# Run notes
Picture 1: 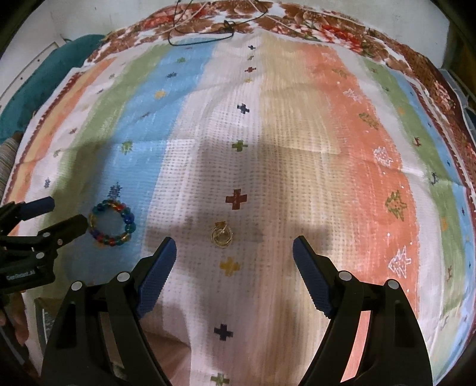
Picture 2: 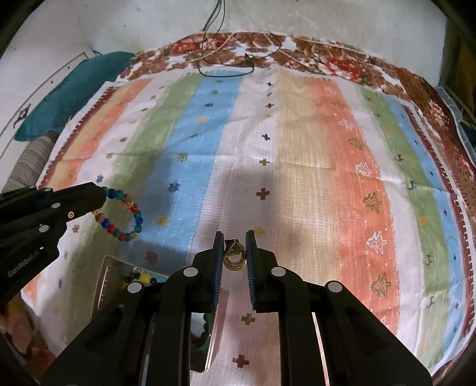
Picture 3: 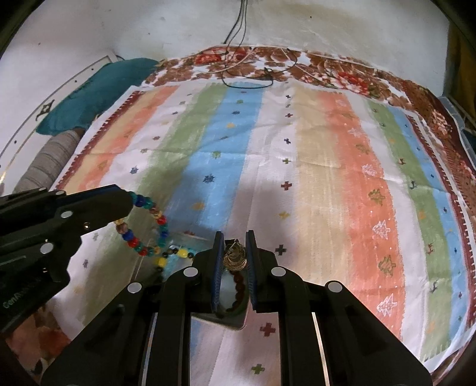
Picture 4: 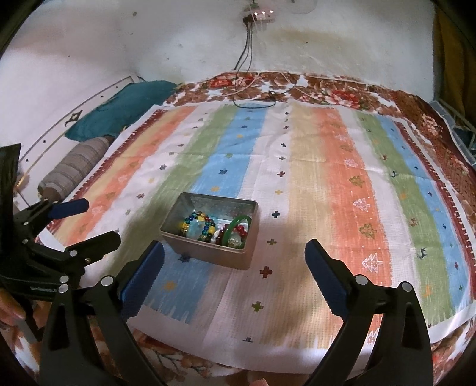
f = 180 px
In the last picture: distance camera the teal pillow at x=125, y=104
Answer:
751 mm
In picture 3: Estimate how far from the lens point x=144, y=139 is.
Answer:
428 mm
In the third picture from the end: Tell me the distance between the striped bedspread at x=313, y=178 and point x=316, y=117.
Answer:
175 mm
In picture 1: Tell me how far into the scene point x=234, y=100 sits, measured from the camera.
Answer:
209 mm
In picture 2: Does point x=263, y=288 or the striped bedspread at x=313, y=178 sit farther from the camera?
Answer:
the striped bedspread at x=313, y=178
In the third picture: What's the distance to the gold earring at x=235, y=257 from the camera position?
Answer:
116 mm
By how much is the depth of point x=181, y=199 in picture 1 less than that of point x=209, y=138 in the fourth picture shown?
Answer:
404 mm
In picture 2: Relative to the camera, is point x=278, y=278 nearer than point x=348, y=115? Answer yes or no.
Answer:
yes
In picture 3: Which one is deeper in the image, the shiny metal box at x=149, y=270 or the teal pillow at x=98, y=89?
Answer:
the teal pillow
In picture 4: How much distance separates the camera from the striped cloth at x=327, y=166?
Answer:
408 mm
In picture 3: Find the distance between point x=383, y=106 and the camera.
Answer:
467 mm
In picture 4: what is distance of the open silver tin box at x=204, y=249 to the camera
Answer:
253 mm
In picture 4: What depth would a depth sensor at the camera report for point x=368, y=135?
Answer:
492 mm
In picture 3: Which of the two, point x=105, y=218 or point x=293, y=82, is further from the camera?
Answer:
point x=293, y=82
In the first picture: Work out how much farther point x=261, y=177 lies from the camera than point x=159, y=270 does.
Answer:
83 mm
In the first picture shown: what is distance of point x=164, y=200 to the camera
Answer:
164 mm
